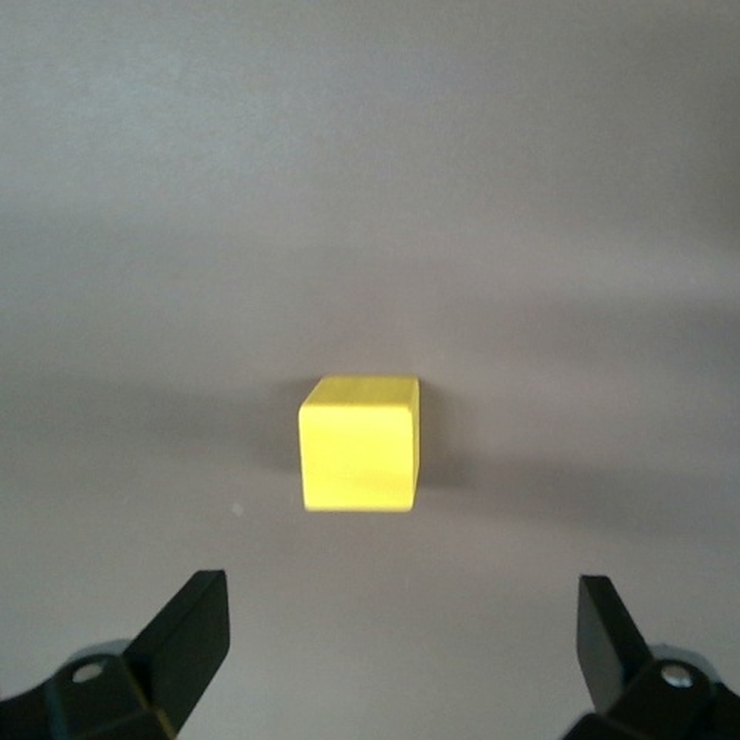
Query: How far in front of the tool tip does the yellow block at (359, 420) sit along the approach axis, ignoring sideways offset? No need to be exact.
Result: The yellow block at (359, 420) is 4 inches ahead.
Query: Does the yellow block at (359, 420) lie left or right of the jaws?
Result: Left.
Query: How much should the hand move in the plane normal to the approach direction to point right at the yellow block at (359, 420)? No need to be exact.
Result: Move 1 inch to the left and 1 inch up.
